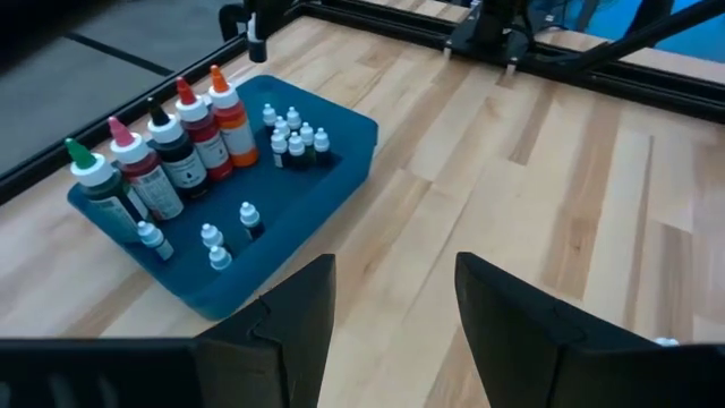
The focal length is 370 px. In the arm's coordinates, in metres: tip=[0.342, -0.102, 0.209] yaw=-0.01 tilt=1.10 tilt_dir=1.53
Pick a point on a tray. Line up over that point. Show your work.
Tray: pixel (329, 180)
Spot straight below the gripper: below the image
Gap right in the image ≈ -0.037 m
Gap up in the image ≈ 0.199 m
Image right, in the arm's axes = (cos(yaw), sin(yaw)) = (cos(-0.01), sin(-0.01)) = (1.000, -0.010)
Image up, in the arm's axes = (-sin(yaw), cos(yaw)) = (0.010, 1.000)
Move = gap right × image right + gap up × image up = -0.037 × (1.000, -0.010) + 0.199 × (0.010, 1.000) = (-0.035, 0.199) m
Target = tip + move = (0.342, -0.102) + (-0.035, 0.199) = (0.307, 0.097) m
Distance to move = √((-0.035)² + 0.199²) = 0.202 m
Lined up already (within 0.02 m)? 0.202 ≥ 0.02, so no
